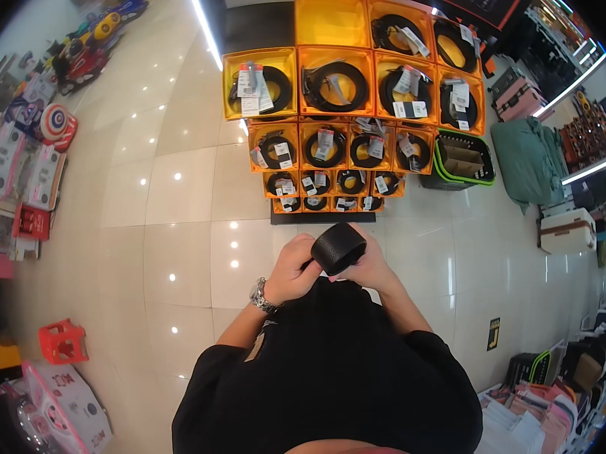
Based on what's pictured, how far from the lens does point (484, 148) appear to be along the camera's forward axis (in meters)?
1.25

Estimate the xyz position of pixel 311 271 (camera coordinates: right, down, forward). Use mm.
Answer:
(11, 60, 313)

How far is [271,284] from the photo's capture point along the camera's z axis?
35.1 cm

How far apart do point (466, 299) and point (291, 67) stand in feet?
6.45

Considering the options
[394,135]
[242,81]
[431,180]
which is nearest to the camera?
[242,81]

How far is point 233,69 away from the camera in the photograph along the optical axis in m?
0.41

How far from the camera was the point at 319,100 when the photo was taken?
0.41m

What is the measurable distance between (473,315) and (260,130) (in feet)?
6.66

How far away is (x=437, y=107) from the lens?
40.1 centimetres

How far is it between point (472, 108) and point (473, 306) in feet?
5.88

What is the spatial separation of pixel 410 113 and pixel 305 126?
33.6 cm

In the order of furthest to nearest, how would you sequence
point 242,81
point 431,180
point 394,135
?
point 431,180 → point 394,135 → point 242,81

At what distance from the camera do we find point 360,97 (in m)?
0.41

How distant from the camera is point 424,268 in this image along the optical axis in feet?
4.95

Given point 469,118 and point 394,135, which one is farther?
point 394,135

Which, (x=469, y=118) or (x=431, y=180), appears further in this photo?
(x=431, y=180)

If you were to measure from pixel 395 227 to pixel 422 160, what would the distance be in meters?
0.89

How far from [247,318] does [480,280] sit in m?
2.05

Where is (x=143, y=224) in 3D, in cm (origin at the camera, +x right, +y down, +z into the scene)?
(-132.5, -3.8, 162.5)

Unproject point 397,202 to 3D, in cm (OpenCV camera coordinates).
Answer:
(66.9, -17.7, 156.9)

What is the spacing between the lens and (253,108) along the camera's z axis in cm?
41.4

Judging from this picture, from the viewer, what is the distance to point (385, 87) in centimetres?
40.0
